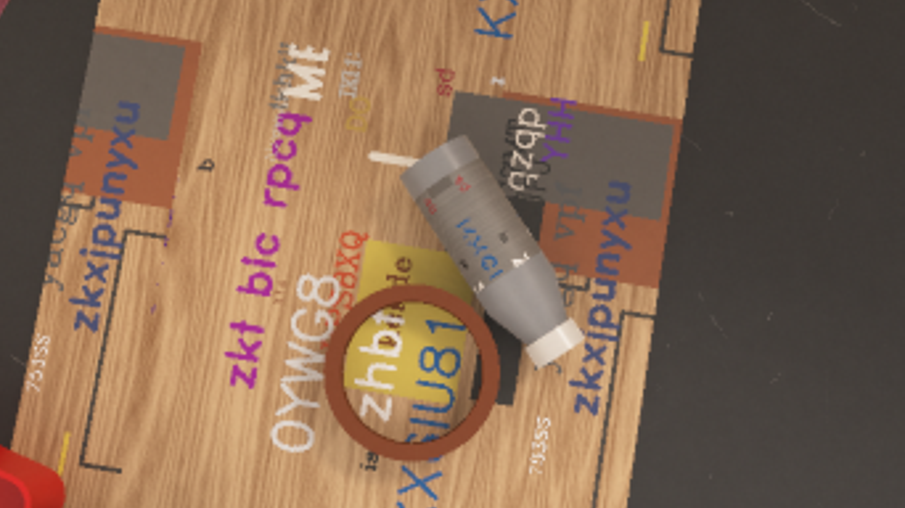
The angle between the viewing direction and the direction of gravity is 5°.
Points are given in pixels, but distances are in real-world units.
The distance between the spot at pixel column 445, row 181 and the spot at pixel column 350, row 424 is 13.8 centimeters.
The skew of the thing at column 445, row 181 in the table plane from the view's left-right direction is 57°.
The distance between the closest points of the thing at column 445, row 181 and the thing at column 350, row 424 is 0.4 centimeters.
